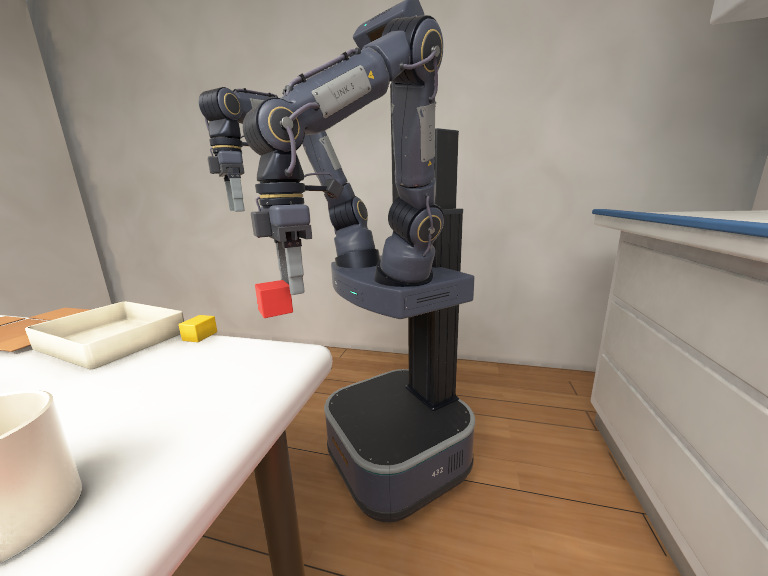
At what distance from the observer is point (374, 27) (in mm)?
799

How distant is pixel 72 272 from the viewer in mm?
2278

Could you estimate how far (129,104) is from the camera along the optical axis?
210.2 centimetres

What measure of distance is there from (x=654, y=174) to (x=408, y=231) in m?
1.53

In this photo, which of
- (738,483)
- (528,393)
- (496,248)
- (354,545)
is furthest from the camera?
(496,248)

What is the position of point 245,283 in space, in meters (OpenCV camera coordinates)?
(-1.009, -0.033, 2.268)

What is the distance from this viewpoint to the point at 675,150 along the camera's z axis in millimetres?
1460

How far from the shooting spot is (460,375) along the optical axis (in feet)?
5.99

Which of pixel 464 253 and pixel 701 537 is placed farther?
pixel 464 253

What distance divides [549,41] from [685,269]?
1.27 metres

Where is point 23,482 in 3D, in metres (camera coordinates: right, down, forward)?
(-0.265, 0.143, 0.228)

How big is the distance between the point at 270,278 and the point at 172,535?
6.771ft

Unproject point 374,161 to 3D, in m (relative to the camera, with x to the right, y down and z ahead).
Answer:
(-0.055, -0.736, 1.809)

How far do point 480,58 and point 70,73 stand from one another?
273.4cm

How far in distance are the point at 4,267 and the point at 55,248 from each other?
28.8 centimetres

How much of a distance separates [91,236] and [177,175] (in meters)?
0.92

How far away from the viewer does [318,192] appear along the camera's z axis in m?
1.94

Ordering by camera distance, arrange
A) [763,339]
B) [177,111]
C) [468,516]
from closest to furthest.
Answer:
[763,339] → [468,516] → [177,111]

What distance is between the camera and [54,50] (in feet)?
6.99

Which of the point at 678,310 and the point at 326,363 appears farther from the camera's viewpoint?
the point at 678,310

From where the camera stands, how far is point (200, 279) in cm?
235.9

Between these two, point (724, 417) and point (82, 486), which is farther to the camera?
point (724, 417)

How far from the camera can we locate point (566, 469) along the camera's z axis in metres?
1.18
